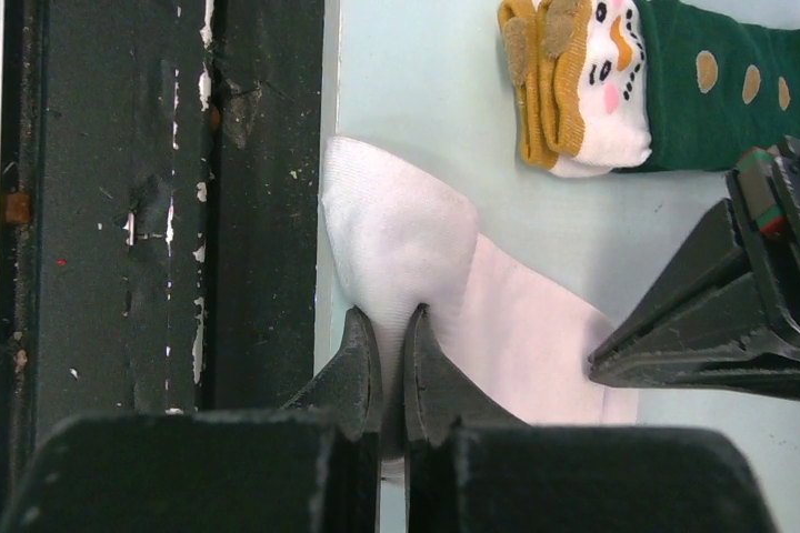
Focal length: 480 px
Input: If the image is covered over from the bottom upward, is the white sock at (518, 330) hidden before the green sock at (747, 80)?
1) yes
2) no
Output: 1
Input: For 'the gripper does not have the green sock at (747, 80) on its ___ side' to be inaccurate in the camera view, which word goes in the blank, right or left?
1) left
2) right
Output: 2
Input: Which is nearer the left edge of the frame, the green sock at (747, 80) or the white sock at (518, 330)?
1) the white sock
2) the green sock
Output: 1
Input: If you slide a sheet of paper up over the printed photo from its bottom edge, which of the white sock at (518, 330) or the green sock at (747, 80) gets hidden first?
1) the white sock
2) the green sock
Output: 1
